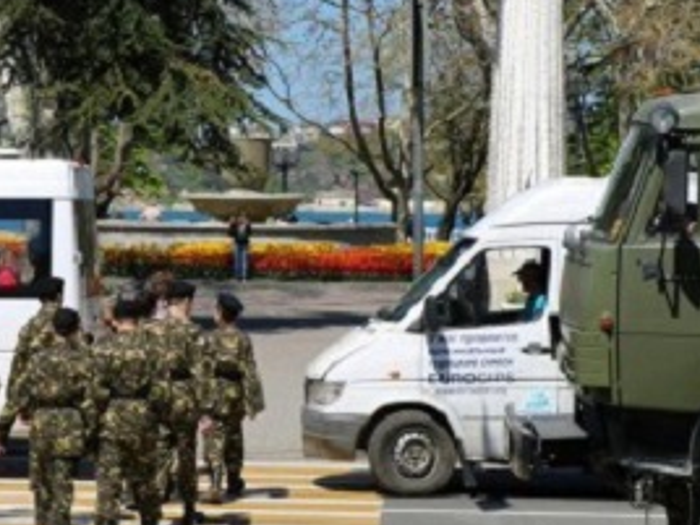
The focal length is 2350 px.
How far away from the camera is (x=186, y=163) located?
118 ft

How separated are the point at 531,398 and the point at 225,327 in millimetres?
2434

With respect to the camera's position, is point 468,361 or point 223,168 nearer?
point 468,361

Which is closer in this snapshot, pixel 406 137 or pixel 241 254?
pixel 241 254

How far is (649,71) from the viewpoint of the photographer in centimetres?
4791

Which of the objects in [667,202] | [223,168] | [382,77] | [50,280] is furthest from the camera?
[382,77]

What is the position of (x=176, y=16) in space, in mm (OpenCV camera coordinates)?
(-2703, -3821, 36434)

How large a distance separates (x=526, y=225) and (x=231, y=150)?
17.3 metres

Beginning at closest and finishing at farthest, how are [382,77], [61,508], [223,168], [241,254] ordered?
[61,508] → [223,168] → [241,254] → [382,77]

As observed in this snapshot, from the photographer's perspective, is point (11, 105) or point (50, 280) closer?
point (50, 280)

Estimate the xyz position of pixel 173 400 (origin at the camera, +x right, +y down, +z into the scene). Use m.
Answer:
(-1.21, 0.95, 16.14)

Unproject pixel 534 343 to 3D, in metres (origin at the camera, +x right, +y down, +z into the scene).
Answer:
(1.42, 0.62, 18.16)

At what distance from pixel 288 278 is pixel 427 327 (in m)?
27.8

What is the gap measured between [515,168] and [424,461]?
13.5 metres

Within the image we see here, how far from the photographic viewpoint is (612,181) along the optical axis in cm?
1328

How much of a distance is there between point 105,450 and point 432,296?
4269 mm

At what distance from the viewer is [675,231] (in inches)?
495

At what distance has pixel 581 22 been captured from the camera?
5383 cm

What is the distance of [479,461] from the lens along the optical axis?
18489mm

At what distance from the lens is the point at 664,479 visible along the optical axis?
1271 cm

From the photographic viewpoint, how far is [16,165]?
20395 mm

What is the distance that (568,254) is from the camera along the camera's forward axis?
44.8 ft

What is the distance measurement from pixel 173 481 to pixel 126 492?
0.36 metres
